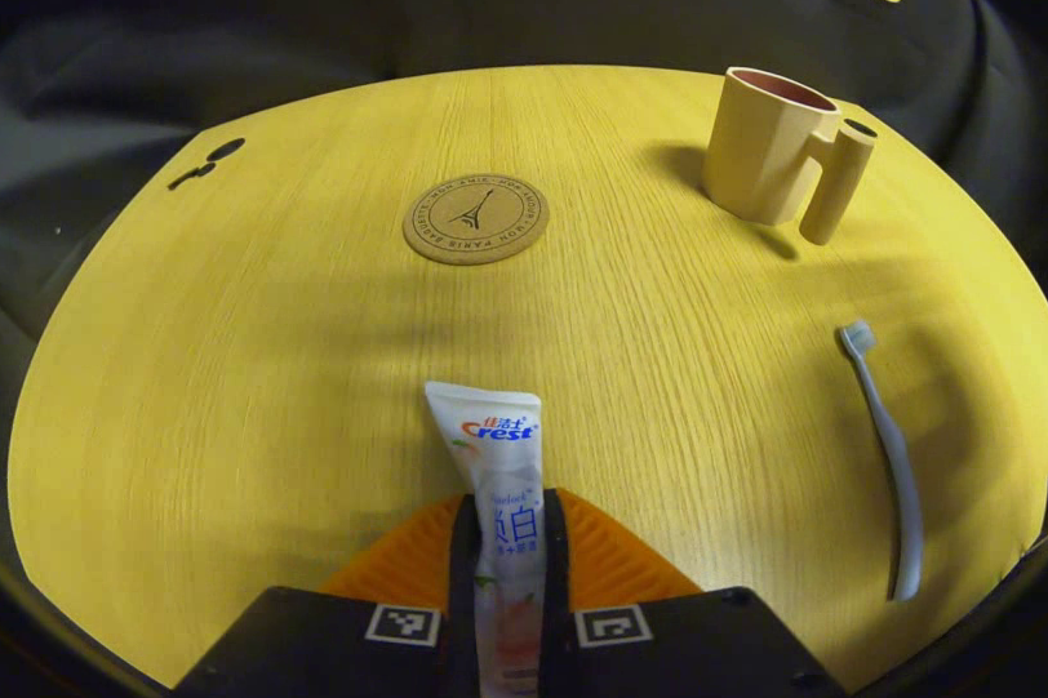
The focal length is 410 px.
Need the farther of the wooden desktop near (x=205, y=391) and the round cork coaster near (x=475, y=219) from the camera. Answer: The more distant is the round cork coaster.
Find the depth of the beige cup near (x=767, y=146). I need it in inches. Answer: The depth is 7.2 in.
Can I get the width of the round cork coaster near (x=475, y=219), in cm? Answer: Probably around 9.1 cm.
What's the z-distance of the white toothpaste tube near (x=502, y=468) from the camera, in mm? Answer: Depth: 130 mm.
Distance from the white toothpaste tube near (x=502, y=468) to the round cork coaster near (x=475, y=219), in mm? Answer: ~175 mm
